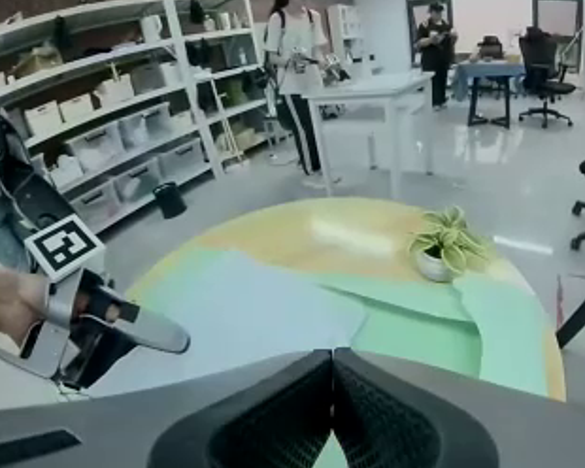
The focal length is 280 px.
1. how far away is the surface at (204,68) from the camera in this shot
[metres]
about 2.70 metres
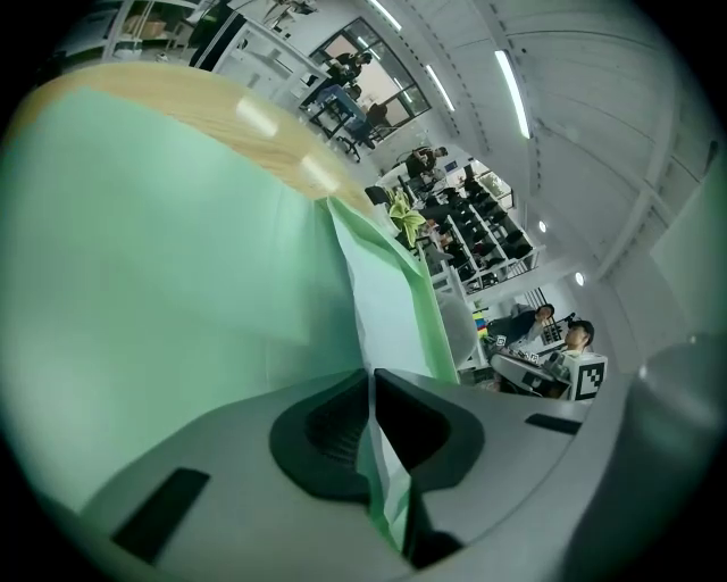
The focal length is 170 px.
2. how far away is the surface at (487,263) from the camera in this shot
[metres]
about 2.06 metres
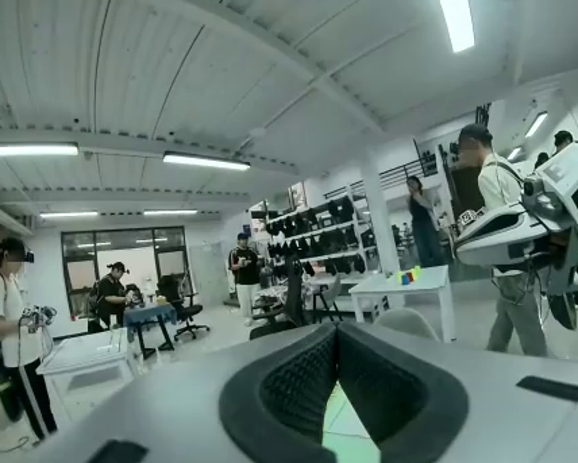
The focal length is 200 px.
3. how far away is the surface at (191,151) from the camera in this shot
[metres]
about 2.72 metres
